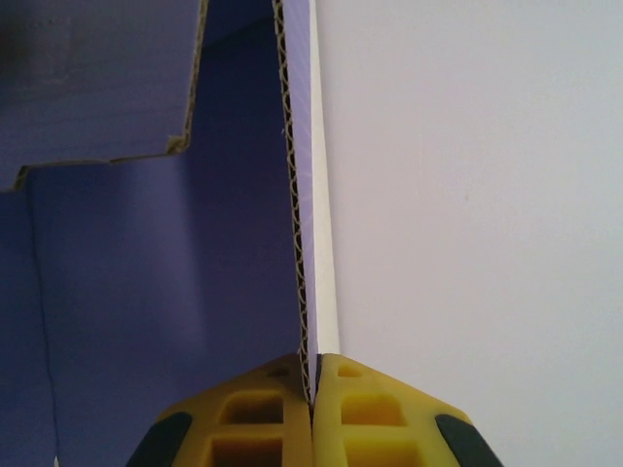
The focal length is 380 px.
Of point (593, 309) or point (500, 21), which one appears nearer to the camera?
point (500, 21)

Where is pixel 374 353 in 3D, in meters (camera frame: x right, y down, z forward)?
(0.091, 0.182, 0.573)

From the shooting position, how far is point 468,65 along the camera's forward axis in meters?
0.413

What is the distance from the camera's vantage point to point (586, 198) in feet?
1.381

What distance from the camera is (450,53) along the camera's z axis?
0.416 metres

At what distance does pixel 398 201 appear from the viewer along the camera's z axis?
1.597 feet

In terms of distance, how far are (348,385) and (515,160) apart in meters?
0.433

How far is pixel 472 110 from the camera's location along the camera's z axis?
426 mm

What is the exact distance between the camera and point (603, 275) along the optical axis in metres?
0.442

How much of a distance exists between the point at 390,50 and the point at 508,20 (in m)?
0.122

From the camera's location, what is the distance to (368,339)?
0.568 meters

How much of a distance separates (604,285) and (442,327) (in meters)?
0.197

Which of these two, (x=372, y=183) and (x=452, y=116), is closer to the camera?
(x=452, y=116)

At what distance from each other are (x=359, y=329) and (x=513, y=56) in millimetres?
397

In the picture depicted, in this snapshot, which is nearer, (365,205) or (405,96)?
(405,96)

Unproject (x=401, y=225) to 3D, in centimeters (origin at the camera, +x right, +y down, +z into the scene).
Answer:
(11.4, -1.0, 49.5)

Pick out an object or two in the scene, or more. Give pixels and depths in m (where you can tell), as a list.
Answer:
- bare white table (467, 196): 0.457 m
- box (146, 262)

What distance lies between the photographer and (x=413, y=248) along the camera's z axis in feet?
1.641
